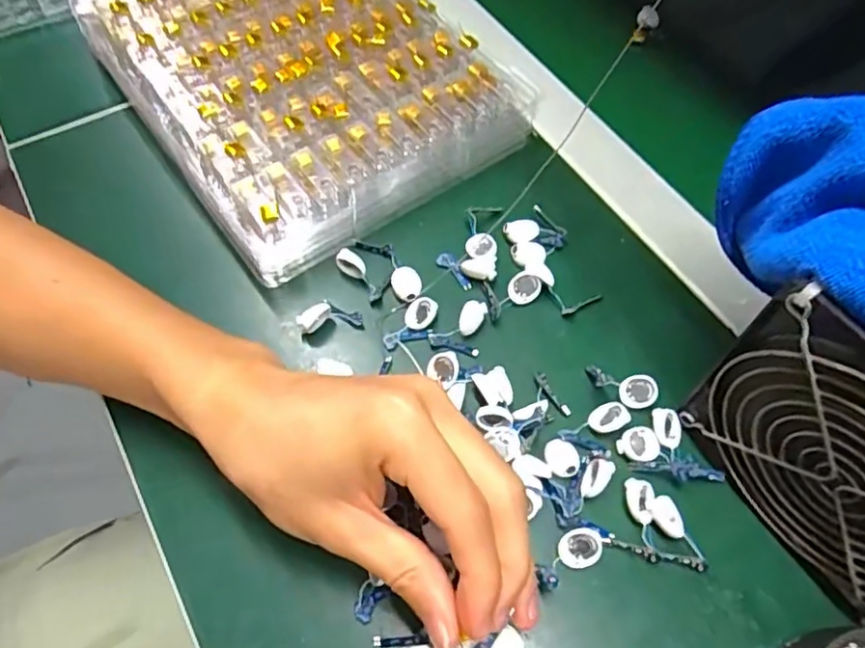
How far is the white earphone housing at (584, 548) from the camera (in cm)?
27.3
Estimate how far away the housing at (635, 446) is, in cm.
29.8
